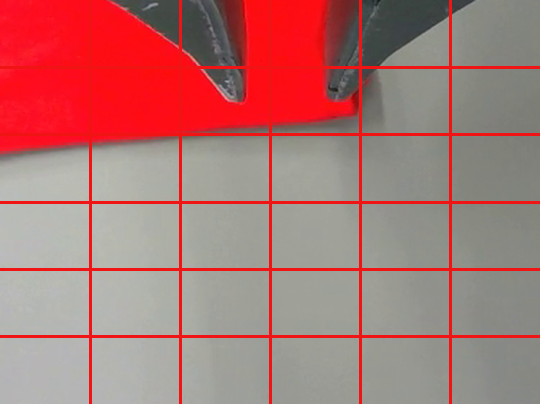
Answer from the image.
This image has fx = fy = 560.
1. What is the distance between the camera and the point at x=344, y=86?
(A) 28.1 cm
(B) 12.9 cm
B
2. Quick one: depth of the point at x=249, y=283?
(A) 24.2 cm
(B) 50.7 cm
A
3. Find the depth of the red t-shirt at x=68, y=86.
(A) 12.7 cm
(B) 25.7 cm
B
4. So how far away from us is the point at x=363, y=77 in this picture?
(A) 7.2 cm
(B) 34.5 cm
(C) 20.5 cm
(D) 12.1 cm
D
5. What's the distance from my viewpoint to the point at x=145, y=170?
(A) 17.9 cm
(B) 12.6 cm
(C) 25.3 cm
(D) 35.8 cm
C
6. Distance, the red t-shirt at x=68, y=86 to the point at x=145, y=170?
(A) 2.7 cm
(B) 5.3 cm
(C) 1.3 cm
B
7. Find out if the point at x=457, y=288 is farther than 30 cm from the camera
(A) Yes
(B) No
B
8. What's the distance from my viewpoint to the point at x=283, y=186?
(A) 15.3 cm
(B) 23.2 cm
B
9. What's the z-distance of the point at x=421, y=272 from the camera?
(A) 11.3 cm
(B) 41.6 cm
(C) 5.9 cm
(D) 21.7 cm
D
